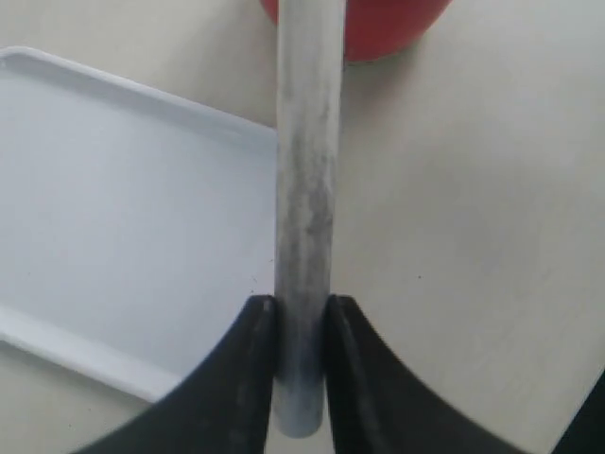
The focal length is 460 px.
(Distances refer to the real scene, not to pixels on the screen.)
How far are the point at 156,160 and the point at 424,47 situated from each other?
205mm

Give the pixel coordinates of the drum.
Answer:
(388, 23)

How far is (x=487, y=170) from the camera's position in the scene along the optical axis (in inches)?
12.36

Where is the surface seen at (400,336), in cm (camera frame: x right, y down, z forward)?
(6.4, 8.4, 30.2)

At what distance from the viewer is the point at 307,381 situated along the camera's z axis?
109mm

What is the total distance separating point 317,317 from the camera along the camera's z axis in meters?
0.109

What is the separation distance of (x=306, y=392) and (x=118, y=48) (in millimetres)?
314

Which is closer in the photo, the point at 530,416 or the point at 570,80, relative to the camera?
the point at 530,416

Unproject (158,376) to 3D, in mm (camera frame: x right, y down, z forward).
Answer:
(-93, 112, 307)

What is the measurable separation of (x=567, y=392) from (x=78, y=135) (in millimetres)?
366

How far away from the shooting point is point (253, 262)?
12.35 inches

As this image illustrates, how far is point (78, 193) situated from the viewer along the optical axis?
32.9 centimetres

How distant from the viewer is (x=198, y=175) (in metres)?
0.325

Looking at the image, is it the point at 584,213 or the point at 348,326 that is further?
the point at 584,213

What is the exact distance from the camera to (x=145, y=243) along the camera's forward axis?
12.63 inches

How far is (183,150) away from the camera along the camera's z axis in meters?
0.328

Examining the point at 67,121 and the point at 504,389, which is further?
the point at 67,121
